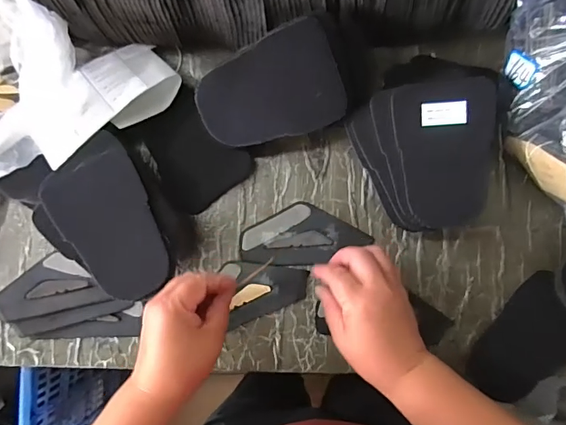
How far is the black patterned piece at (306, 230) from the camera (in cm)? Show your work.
Opposite edges: (239, 240), (373, 240)
Actual span: about 14.6 cm
Apparent span = 373 - 239 = 134 px
Focal length: about 430 px
Distance = focal length * actual span / apparent span = 430 * 14.6 / 134 = 46.9 cm
